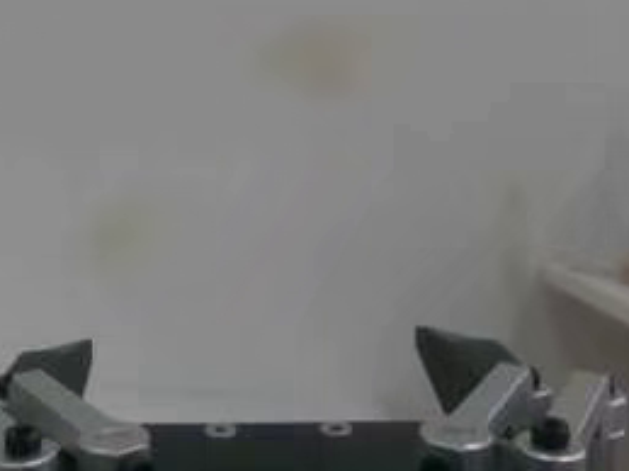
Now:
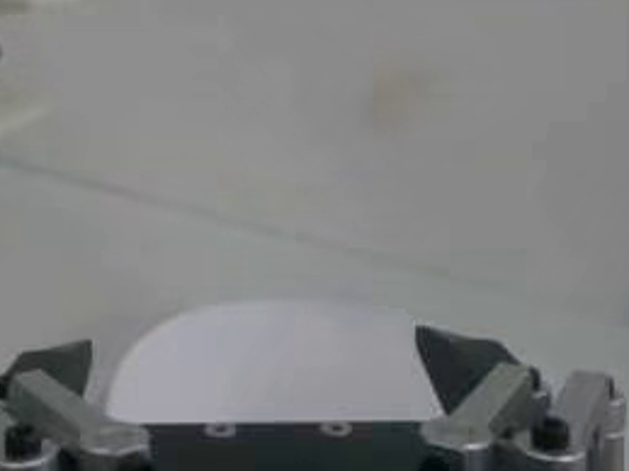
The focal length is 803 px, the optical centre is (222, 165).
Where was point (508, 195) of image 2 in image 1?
[241, 304]
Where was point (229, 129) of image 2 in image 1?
out of view
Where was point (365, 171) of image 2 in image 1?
[103, 300]
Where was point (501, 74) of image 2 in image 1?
[216, 193]
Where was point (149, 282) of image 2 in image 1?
out of view
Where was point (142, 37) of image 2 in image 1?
out of view
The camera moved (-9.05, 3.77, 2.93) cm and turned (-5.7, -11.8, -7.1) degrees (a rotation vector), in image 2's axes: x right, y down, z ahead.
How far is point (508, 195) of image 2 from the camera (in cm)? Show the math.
Same point in image 1: (241, 304)
Lens distortion: small
Without the rotation = (241, 304) rotated by (5.7, 11.8, 7.1) degrees = (395, 237)
Shift in x = 395 - 508 = -113 px
Pixels from centre = 395 - 222 = 173 px
Depth = (focal length * move right - pixels from centre * move ahead) / shift = (803 * (-9.05) - 173 * 2.93) / (-113) = (-7267.15 - 506.89) / (-113) = -7774.04 / (-113) = 68.8 cm
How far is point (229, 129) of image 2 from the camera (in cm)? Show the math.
Same point in image 1: out of view, so can't triangulate
Depth ~ 69.8 cm
